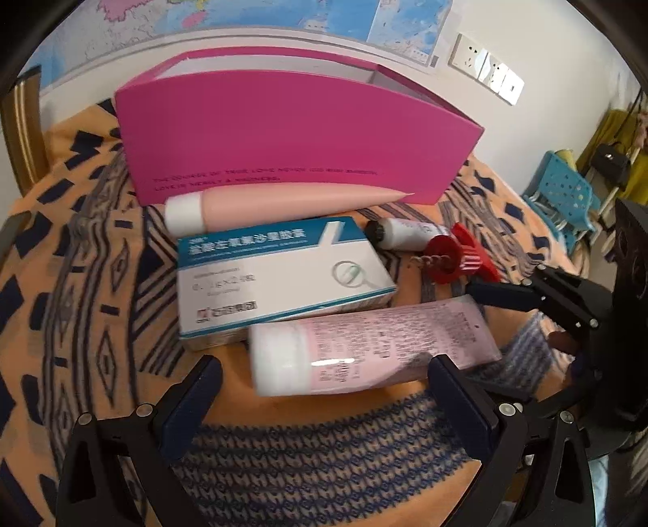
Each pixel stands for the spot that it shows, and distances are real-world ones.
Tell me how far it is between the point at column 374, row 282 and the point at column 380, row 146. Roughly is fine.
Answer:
about 11 centimeters
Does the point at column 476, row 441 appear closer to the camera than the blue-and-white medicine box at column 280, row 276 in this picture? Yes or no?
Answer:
yes
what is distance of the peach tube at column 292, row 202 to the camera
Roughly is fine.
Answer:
about 14 centimeters
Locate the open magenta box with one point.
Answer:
column 292, row 137
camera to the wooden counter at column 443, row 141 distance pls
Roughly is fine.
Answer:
I don't see a wooden counter.
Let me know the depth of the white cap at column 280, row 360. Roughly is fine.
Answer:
about 9 centimeters
